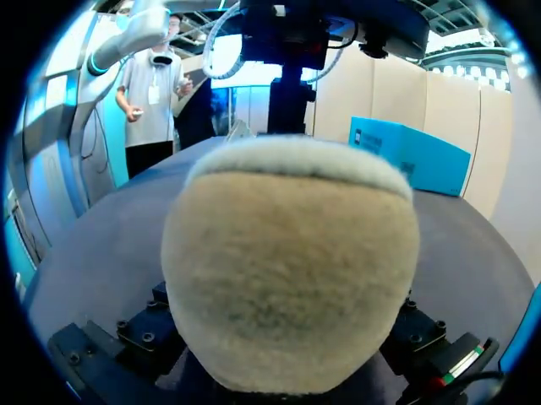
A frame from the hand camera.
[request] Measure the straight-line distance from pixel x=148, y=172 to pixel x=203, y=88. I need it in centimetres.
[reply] 162.6 centimetres
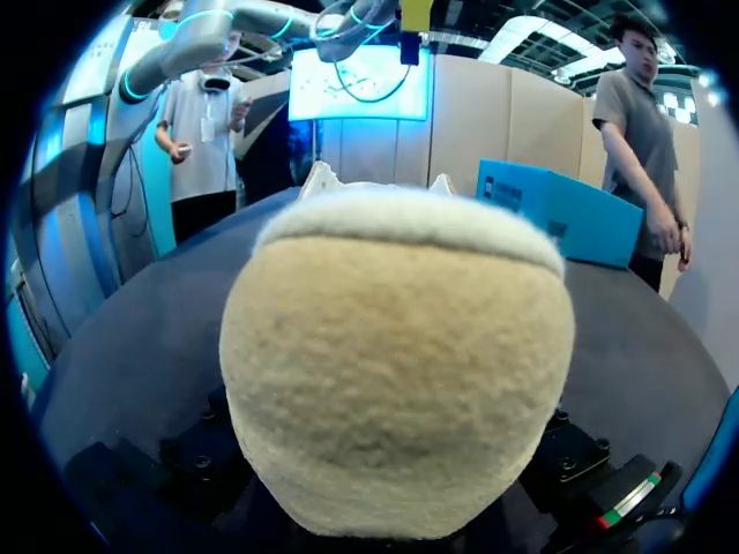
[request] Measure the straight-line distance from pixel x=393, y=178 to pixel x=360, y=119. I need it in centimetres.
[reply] 58.1 centimetres
